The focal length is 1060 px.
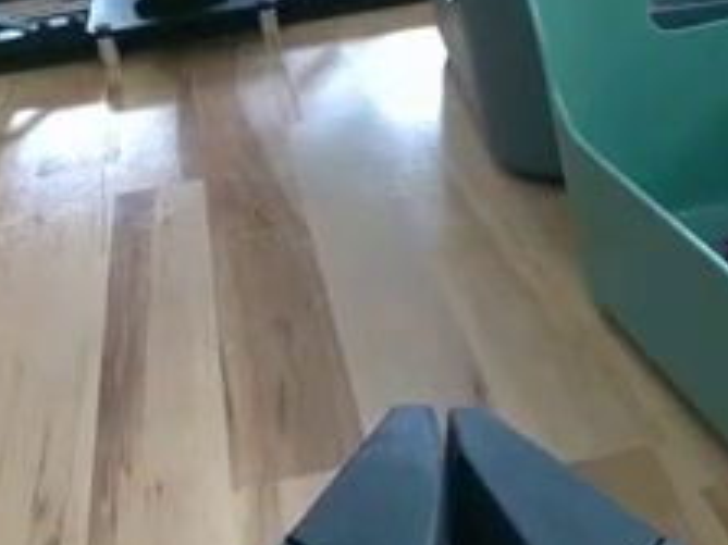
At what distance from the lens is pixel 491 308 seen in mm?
398

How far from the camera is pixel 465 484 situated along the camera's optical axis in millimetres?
90

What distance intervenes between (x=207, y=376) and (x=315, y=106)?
0.804 ft

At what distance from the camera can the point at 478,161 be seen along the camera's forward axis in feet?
1.661

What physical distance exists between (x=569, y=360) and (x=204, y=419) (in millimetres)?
126

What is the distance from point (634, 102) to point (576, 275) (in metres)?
0.069

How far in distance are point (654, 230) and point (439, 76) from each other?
1.067 ft

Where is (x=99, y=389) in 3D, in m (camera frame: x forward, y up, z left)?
(0.382, -0.042, 0.095)

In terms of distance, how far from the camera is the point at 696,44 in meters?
0.397

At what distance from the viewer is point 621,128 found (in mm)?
397

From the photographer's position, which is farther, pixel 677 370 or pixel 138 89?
pixel 138 89

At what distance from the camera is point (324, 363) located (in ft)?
1.247

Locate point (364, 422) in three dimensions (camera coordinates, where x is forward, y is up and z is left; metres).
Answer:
(0.350, -0.049, 0.000)

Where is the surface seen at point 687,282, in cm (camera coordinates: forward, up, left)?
(28.9, -0.3, -8.7)

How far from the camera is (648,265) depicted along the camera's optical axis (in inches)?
12.34

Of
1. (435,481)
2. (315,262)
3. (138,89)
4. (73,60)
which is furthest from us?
(73,60)

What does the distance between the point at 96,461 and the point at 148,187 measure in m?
0.207

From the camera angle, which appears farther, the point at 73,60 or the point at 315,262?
the point at 73,60

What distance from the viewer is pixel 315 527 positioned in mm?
77

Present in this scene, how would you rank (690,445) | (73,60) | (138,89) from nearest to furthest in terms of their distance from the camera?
(690,445) → (138,89) → (73,60)

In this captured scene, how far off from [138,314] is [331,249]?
8.5 centimetres

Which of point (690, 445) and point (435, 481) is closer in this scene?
point (435, 481)

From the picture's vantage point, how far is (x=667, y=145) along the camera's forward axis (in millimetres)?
409
